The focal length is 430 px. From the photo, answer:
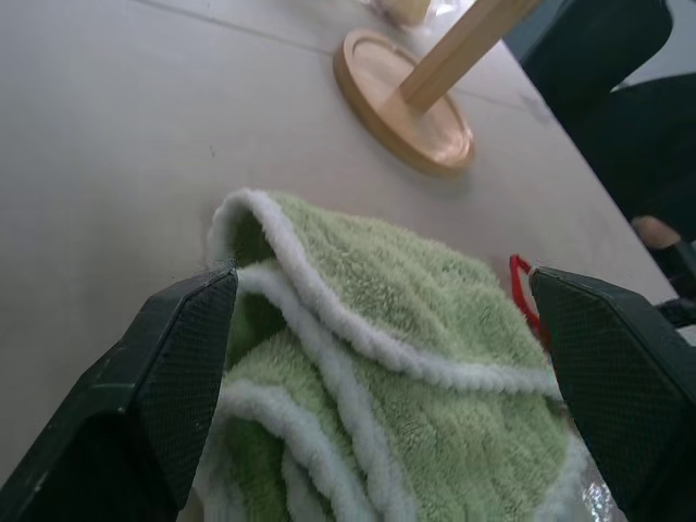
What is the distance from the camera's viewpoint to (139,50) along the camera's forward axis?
18.9cm

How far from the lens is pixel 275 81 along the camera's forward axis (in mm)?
243

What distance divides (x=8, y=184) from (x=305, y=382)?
0.107 meters

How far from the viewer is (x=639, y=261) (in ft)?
1.681

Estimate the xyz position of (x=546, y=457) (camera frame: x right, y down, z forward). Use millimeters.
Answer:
(69, 69, 149)

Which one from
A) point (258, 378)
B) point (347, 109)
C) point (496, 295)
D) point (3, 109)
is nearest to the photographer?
point (258, 378)

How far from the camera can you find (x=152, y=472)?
6.1 cm

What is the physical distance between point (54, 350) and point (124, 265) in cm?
3.3

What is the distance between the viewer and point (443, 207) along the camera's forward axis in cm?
29.2

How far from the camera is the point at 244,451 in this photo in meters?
0.105

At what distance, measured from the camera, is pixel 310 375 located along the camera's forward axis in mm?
108

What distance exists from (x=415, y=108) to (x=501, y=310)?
0.602ft

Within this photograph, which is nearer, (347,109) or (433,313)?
(433,313)

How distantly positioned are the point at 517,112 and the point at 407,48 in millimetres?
200

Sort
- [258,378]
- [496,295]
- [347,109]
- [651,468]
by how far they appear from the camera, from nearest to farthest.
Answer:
[651,468] → [258,378] → [496,295] → [347,109]

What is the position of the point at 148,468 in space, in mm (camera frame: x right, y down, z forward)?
(-29, 29, 60)

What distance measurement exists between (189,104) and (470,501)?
187mm

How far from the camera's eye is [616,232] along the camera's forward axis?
51.5cm

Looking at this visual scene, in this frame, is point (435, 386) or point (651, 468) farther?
point (435, 386)

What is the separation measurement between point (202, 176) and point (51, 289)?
74mm

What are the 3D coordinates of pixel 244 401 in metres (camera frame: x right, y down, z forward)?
(-0.024, 0.032, 0.098)

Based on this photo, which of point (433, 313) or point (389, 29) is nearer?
point (433, 313)

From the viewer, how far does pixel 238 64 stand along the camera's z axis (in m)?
0.228
